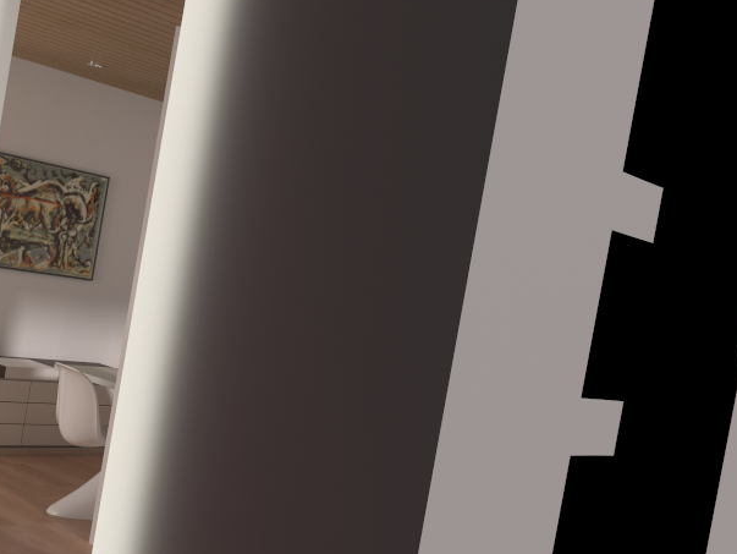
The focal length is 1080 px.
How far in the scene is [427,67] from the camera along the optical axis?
4.96ft

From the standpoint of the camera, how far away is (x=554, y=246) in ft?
5.12

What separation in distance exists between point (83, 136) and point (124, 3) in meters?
3.06

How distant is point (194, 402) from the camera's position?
1756mm

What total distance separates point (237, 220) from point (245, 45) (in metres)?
0.28

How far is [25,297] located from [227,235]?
6.73 metres

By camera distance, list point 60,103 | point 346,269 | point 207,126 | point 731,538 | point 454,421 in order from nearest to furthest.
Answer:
point 454,421 → point 346,269 → point 207,126 → point 731,538 → point 60,103

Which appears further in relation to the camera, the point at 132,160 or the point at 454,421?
the point at 132,160

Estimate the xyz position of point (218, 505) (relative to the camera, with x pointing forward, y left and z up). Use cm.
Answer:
(169, 23, -36)

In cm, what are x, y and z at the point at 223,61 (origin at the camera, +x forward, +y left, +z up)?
(181, 24, 35)

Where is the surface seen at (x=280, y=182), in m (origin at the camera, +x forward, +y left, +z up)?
(1.68, 0.13, 0.14)

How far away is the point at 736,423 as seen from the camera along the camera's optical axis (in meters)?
2.13

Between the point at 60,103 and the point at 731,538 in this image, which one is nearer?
the point at 731,538

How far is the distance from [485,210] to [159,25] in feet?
15.2

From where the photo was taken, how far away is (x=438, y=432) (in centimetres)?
142

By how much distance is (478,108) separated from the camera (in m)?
1.44

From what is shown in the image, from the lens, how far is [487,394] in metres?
1.49

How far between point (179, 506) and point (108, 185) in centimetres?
698

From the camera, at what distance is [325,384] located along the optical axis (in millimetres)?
1568

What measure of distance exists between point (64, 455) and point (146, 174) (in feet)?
7.54

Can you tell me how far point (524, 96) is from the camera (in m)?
1.46

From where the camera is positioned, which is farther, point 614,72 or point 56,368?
point 56,368

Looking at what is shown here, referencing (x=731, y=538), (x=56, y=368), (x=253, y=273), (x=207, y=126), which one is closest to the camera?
(x=253, y=273)
